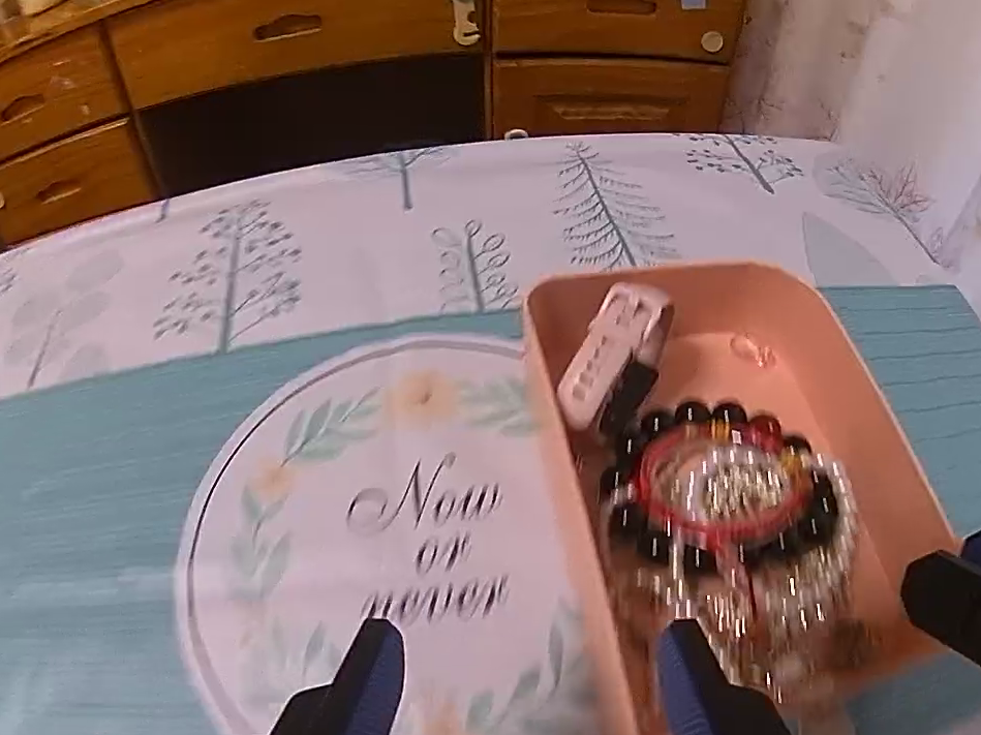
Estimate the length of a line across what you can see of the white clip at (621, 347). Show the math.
True span ≈ 5.8 cm
Endpoints: (578, 429), (654, 287)
Span in pixels = sqrt((654 - 578)^2 + (429 - 287)^2) = 161 px
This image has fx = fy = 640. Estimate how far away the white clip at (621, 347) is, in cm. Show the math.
Distance from the camera = focal length * true span / span in pixels = 640 * 5.8 / 161 = 23.1 cm
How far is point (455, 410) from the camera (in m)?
0.264
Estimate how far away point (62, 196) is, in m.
0.711
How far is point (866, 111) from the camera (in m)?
0.495
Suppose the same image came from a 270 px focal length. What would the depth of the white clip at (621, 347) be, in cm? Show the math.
Distance from the camera = focal length * true span / span in pixels = 270 * 5.8 / 161 = 9.7 cm
